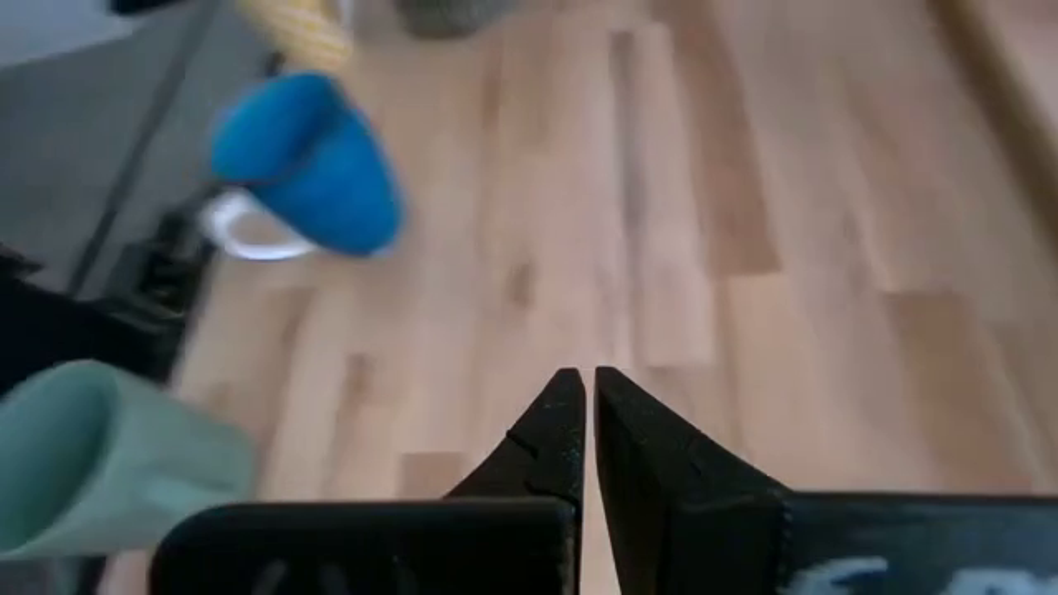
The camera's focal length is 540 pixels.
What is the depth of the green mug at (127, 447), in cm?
25.3
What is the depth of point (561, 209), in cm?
35.6
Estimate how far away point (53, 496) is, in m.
0.269
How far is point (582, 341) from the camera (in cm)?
30.9
